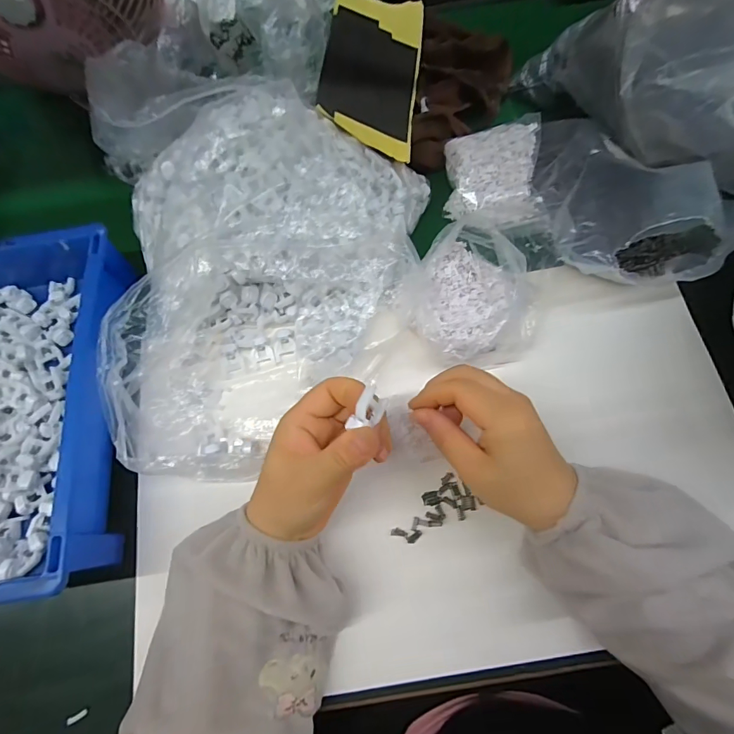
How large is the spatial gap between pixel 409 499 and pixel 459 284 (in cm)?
19.9

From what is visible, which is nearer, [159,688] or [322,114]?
[159,688]

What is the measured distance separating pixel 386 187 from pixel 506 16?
35.0cm

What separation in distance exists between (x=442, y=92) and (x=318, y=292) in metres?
0.260

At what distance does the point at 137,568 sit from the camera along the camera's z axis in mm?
329

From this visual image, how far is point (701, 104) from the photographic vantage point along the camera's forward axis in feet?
0.926

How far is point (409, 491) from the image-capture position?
0.332 meters

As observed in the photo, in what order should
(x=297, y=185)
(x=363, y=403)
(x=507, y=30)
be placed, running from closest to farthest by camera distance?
(x=363, y=403) < (x=297, y=185) < (x=507, y=30)

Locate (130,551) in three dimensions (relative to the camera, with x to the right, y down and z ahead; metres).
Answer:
(-0.193, 0.151, 0.332)

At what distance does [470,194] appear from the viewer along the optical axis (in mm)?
405

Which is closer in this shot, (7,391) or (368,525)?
(368,525)

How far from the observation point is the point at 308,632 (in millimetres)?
274

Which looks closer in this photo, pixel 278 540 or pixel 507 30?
pixel 278 540

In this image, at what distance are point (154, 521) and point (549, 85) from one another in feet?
1.906

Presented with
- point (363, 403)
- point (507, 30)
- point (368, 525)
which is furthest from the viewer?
point (507, 30)

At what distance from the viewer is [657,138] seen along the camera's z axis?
326 millimetres

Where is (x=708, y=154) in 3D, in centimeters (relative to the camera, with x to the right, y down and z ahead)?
(25.9, -16.0, 30.4)

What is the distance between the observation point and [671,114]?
0.988 ft

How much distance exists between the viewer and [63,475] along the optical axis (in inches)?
11.39

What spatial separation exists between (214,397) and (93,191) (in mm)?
515

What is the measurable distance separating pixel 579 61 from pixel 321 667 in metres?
0.568

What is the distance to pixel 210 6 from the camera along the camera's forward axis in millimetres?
434

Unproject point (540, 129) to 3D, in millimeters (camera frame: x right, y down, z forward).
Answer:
(168, -229, 391)
